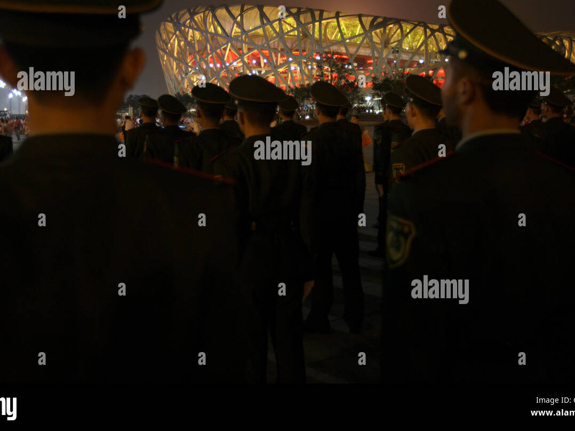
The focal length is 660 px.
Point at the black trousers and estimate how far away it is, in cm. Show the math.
Location: (274, 305)
Opposite edges: (271, 233), (278, 382)
Size in pixels = sqrt((278 - 271)^2 + (382 - 233)^2) = 149 px
Actual size: about 64.2 cm
Distance from the camera = focal length * actual size / size in pixels = 660 * 64.2 / 149 = 284.4 cm
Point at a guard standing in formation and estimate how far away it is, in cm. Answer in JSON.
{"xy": [487, 230], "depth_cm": 148.8}
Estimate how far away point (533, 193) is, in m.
1.518
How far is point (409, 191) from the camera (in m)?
1.522
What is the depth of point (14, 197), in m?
1.219
